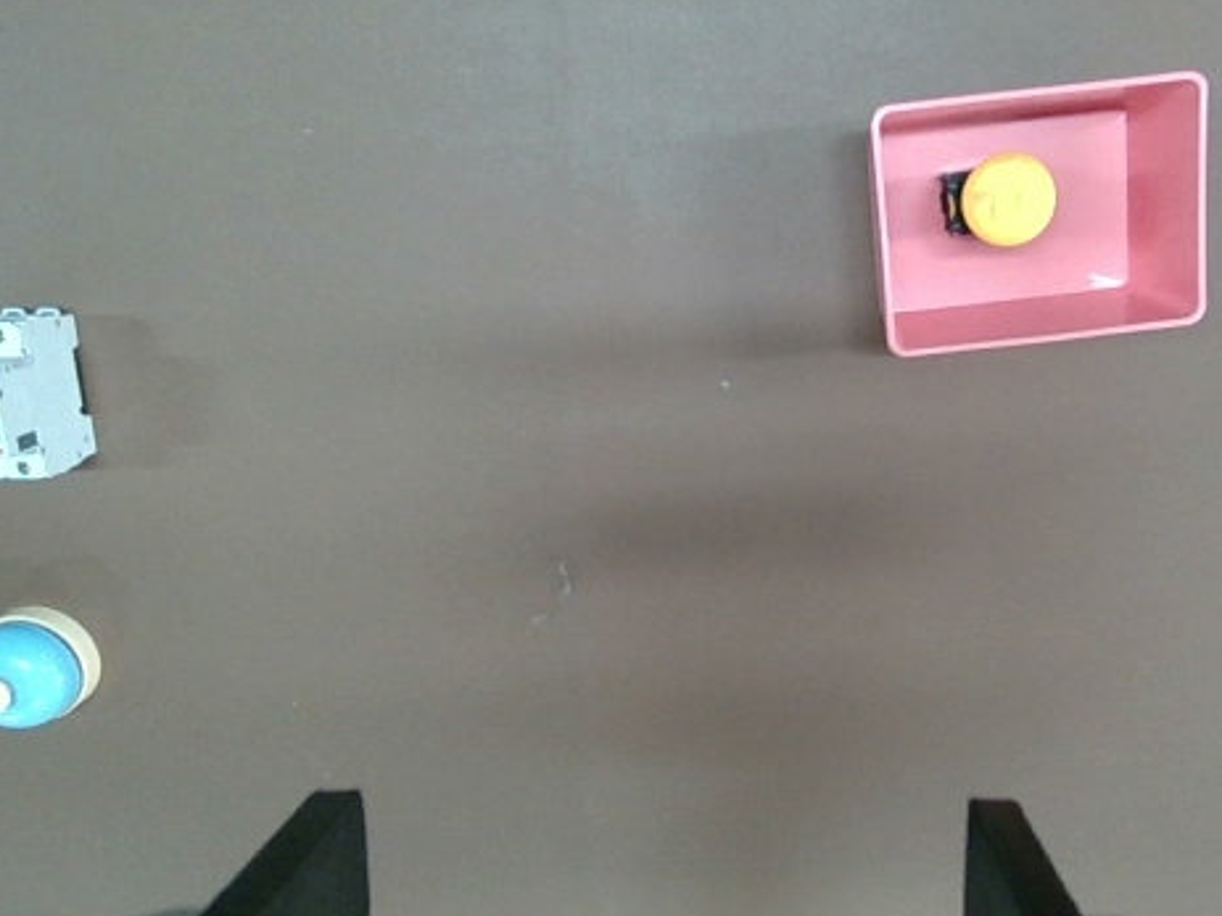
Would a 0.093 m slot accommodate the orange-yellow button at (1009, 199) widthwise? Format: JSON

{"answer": true}

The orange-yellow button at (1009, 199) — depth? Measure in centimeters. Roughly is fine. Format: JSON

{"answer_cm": 43}

